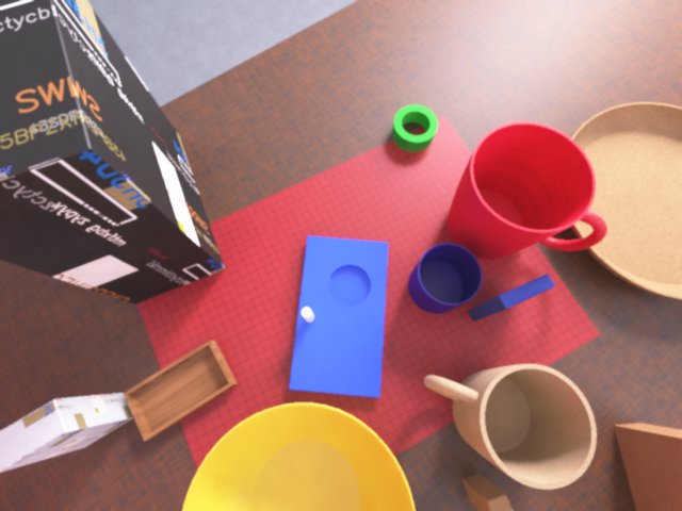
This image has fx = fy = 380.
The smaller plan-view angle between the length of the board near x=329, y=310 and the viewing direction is 5 deg.
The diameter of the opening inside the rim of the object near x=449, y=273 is 53 mm.
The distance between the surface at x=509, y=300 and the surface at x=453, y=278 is 84 mm.
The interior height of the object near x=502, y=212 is 102 mm.
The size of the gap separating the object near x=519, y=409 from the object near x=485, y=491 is 13 mm.
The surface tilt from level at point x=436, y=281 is 0 deg.
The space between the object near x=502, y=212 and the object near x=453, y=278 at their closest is 15 mm.
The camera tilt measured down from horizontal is 73 deg.
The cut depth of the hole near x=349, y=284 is 6 mm.
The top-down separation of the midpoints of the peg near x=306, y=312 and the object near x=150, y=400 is 132 mm.
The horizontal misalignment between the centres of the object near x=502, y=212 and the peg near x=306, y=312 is 210 mm.
